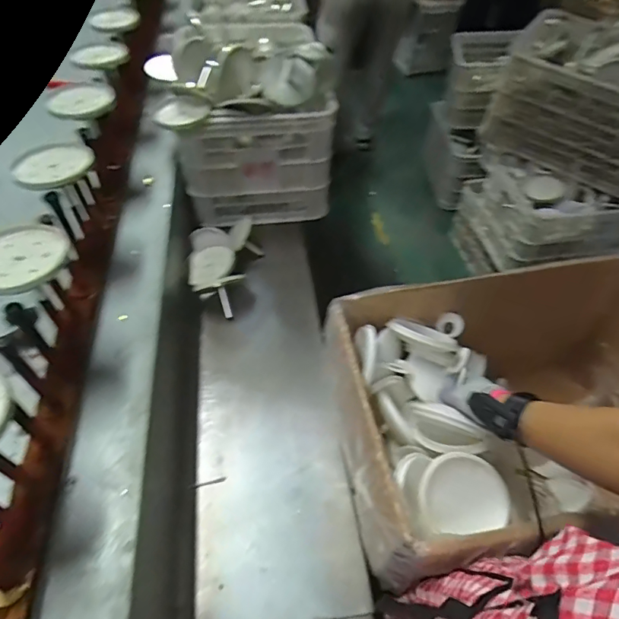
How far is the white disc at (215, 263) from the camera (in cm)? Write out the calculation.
Edge pixels: (188, 265), (234, 265)
True size: about 9.5 cm
Size in pixels = 234 - 188 = 46 px
Focal length: about 450 px
Distance from the camera = focal length * true size / size in pixels = 450 * 9.5 / 46 = 92.9 cm
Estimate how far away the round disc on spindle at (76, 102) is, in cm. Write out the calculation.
Edge pixels: (45, 104), (115, 102)
True size: about 12.2 cm
Size in pixels = sqrt((115 - 45)^2 + (104 - 102)^2) = 70 px
Distance from the camera = focal length * true size / size in pixels = 450 * 12.2 / 70 = 78.4 cm
